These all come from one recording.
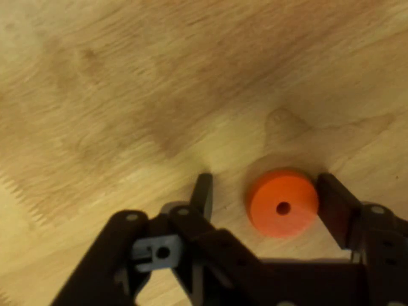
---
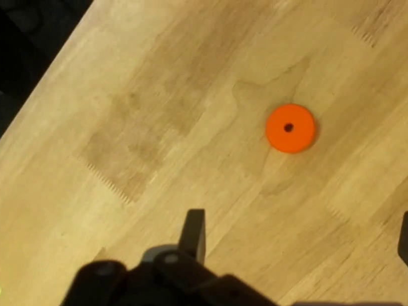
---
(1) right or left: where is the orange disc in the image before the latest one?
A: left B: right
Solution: B
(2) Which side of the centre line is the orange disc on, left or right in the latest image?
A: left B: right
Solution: B
